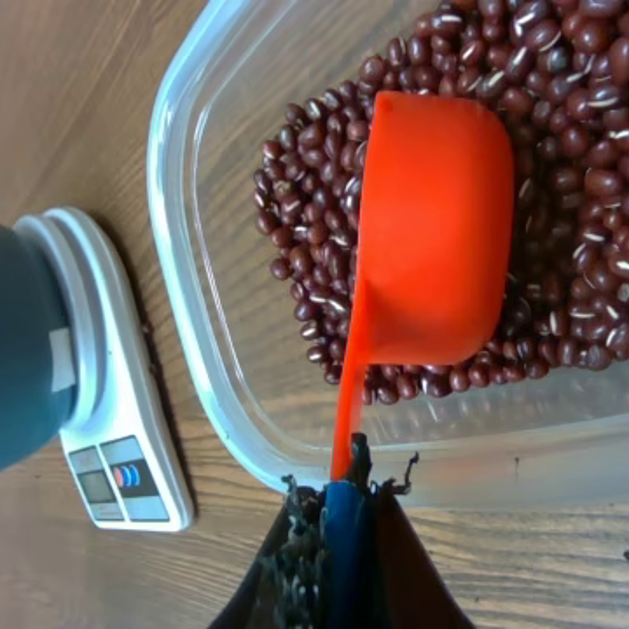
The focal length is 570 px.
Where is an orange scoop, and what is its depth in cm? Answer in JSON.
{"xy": [437, 184], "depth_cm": 10.9}
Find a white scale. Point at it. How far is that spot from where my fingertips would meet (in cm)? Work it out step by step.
Where the fingertips would meet: pixel (359, 520), depth ≈ 9.5 cm
White scale: pixel (117, 446), depth ≈ 35.1 cm
Forward = object depth − fingertip depth = 35.1 − 9.5 = 25.6 cm
Right of the fingertips ≈ -15.0 cm
Down from the fingertips ≈ 4.9 cm
Straight-line distance = √(forward² + right² + down²) = √(25.6² + (-15.0)² + 4.9²) = 30.1 cm
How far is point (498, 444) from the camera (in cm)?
18.1
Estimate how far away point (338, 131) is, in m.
0.150
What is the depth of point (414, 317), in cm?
11.2
